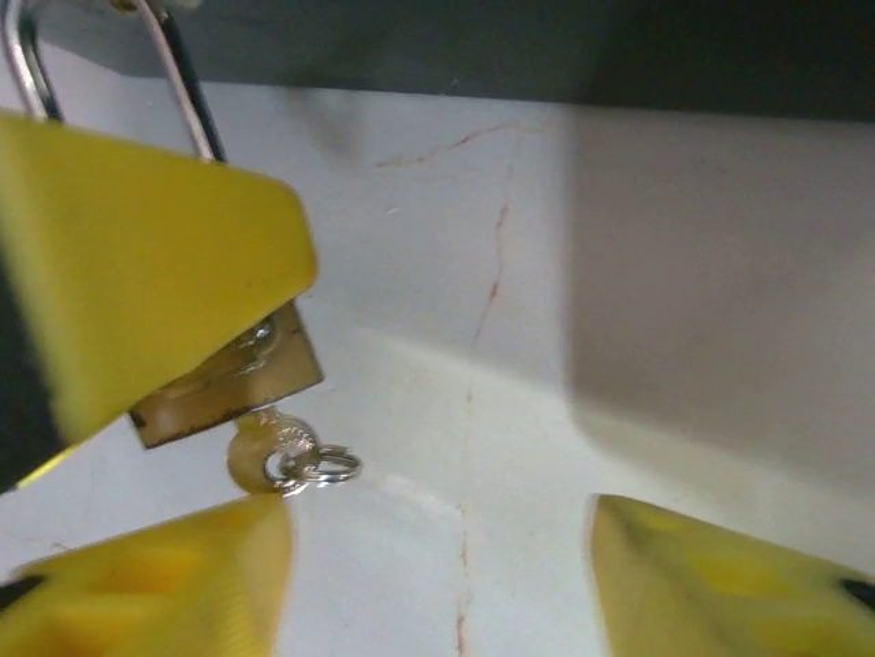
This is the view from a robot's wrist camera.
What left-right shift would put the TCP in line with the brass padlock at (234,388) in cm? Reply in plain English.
Approximately 3.2 cm to the left.
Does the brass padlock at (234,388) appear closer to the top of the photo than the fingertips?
Yes.
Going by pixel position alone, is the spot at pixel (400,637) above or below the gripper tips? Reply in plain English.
In the shot, the spot at pixel (400,637) is below the gripper tips.
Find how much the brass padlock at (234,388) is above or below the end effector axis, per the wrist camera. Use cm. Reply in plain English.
Around 2.7 cm up, I think.
